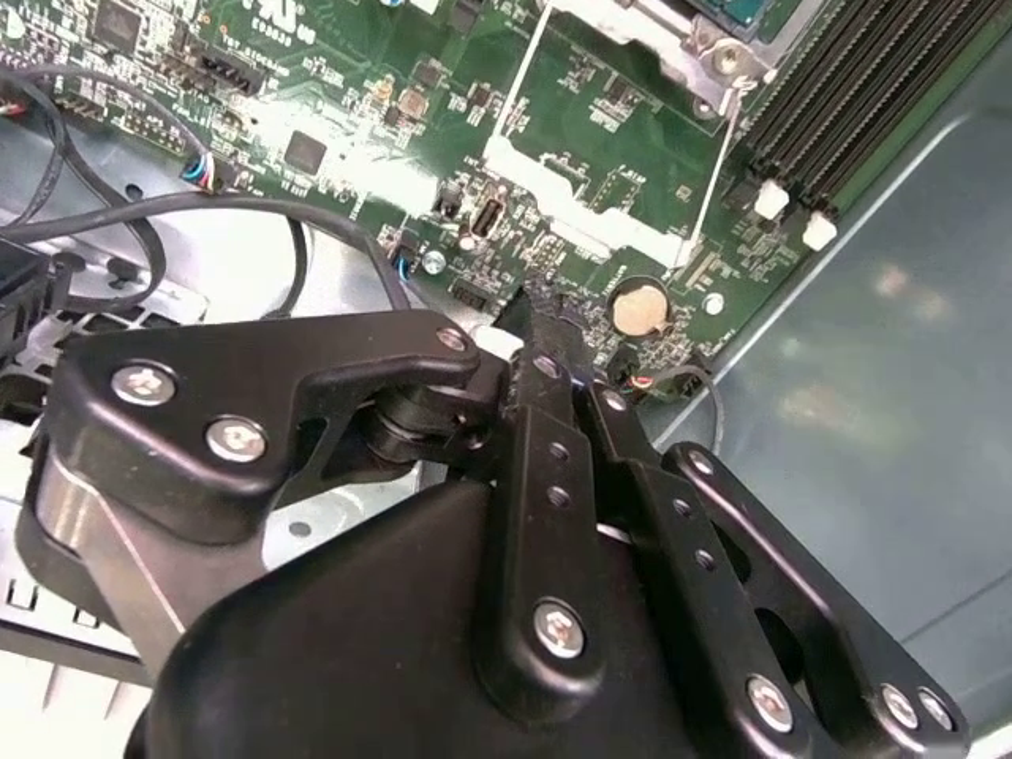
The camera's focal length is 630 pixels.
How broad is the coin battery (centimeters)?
2cm.
